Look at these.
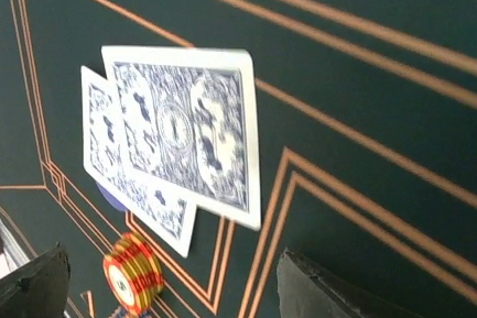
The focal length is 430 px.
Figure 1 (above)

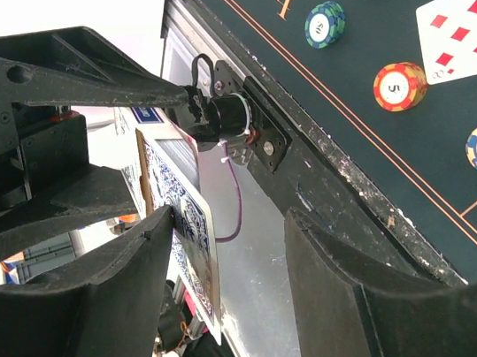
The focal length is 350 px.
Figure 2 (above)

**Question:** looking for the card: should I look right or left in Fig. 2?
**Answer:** right

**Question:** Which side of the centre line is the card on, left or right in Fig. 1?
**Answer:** left

